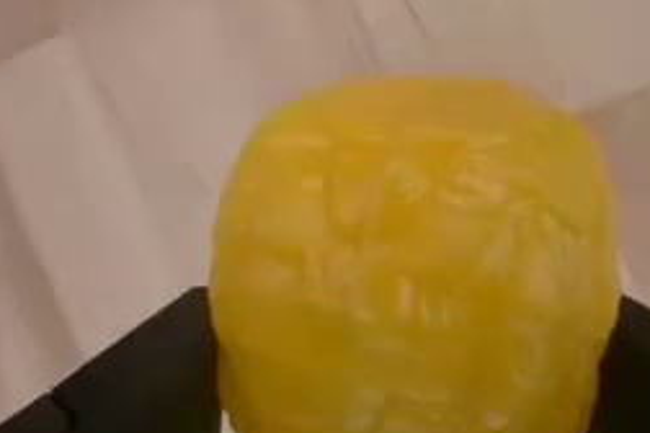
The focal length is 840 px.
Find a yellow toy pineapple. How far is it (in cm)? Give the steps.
Position in the image: (413, 315)
Opposite edges: (220, 370), (606, 338)
Size in the image = sqrt((606 - 220)**2 + (370 - 338)**2) = 387 px
Real size ~ 4.1 cm
Depth = focal length * real size / size in the image = 840 * 4.1 / 387 = 8.9 cm
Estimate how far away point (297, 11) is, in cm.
25.4
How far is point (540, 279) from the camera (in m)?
0.082
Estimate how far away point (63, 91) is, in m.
0.273
